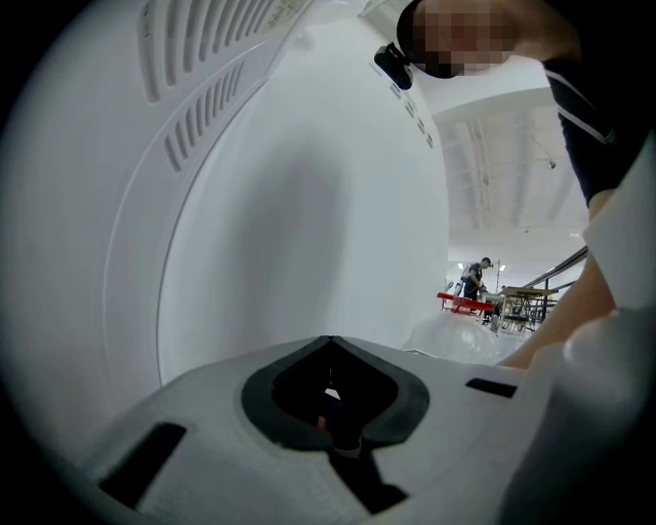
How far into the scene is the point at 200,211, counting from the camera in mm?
137
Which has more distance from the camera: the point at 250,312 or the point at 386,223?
point at 386,223
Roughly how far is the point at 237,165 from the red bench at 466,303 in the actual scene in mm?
602
